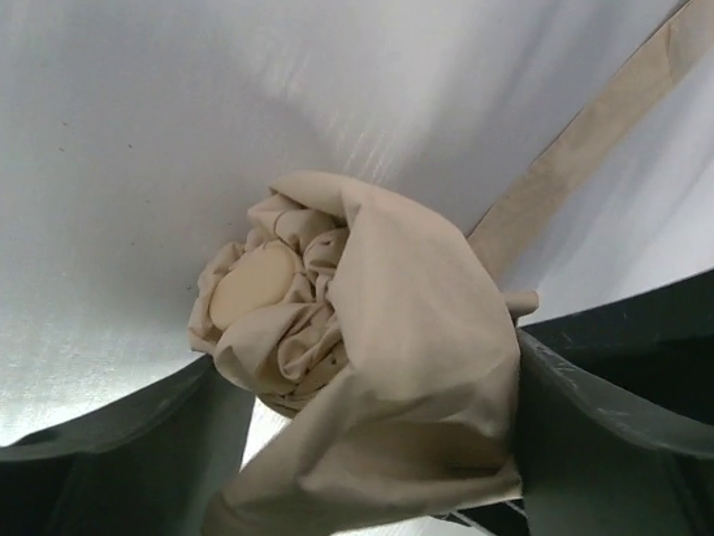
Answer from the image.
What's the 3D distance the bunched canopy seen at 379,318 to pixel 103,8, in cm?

7.5 cm.

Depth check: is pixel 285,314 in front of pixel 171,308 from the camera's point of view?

Yes.

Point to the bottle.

Bottle not found.

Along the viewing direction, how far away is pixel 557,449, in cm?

9.7 cm.

